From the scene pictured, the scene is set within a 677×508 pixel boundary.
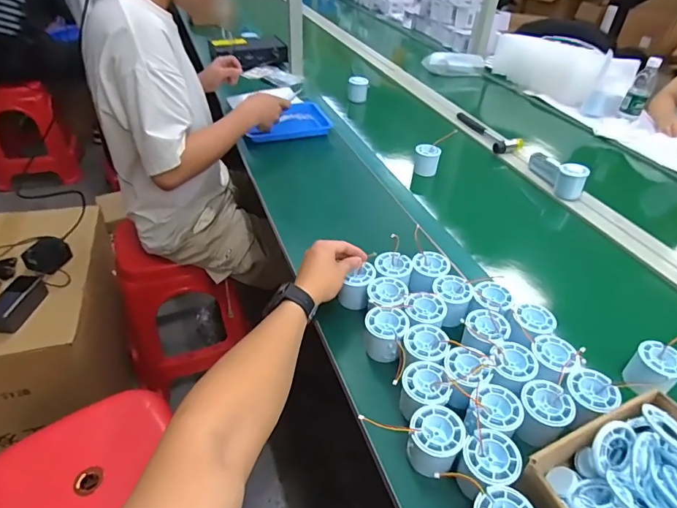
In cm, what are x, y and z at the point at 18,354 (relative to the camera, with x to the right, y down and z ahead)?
(-65.3, 20.5, 90.3)

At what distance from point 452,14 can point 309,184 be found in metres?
1.296

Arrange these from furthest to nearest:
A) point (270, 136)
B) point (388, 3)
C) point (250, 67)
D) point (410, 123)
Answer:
point (388, 3) → point (410, 123) → point (250, 67) → point (270, 136)

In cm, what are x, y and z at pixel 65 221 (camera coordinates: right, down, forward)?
(-73.3, -8.5, 119.2)

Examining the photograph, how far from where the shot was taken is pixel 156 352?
3.989 ft

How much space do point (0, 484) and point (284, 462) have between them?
61.8 cm

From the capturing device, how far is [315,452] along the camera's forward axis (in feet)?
3.664

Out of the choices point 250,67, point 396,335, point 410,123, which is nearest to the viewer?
point 396,335

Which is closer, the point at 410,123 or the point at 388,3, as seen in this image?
the point at 410,123

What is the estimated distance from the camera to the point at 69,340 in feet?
3.109

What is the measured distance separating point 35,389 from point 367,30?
2246mm

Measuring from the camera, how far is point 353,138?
112.2cm

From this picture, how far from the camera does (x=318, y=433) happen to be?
112.8cm

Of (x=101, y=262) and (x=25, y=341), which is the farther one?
(x=101, y=262)

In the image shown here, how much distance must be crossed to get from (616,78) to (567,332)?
83.2cm

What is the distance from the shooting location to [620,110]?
4.161ft

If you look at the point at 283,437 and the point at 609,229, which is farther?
the point at 283,437

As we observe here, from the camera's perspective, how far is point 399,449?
46.5cm

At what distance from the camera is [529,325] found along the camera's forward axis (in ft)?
1.771

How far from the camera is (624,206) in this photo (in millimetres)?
1314

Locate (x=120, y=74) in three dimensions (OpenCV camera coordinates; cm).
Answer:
(-38.7, -31.9, 79.1)

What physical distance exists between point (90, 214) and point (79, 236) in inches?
2.66

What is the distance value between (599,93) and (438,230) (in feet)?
2.699
